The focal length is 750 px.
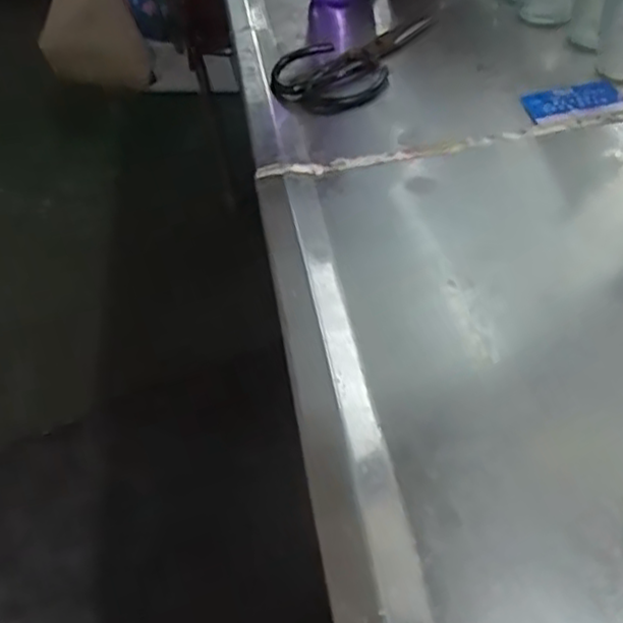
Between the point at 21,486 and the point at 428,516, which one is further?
the point at 21,486

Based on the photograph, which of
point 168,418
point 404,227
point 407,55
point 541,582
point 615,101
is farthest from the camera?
point 168,418

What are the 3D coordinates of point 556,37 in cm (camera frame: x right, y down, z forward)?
(25.3, -28.3, 75.4)

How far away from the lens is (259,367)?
1156mm

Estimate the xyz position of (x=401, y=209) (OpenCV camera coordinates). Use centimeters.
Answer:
(6.8, -7.7, 55.4)

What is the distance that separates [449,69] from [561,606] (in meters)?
0.526

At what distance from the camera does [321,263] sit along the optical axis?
509 mm

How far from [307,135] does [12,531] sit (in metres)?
0.877

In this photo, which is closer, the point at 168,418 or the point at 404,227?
the point at 404,227

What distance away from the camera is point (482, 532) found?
14.06 inches

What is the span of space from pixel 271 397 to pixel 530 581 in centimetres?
83.2

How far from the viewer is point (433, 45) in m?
0.727

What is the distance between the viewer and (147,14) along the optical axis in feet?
4.400

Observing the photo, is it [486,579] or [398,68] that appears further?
[398,68]

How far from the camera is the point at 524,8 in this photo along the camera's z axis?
2.539 feet

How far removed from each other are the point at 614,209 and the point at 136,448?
0.838 metres

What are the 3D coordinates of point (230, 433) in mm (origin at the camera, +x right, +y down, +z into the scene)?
(-123, 186, 1153)

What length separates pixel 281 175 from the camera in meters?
0.586

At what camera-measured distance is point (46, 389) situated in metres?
1.726

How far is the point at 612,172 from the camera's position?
0.576m

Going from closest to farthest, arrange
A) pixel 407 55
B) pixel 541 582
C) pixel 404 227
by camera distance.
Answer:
pixel 541 582, pixel 404 227, pixel 407 55

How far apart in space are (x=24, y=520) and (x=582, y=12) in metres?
1.063

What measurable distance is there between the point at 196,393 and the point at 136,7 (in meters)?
0.709
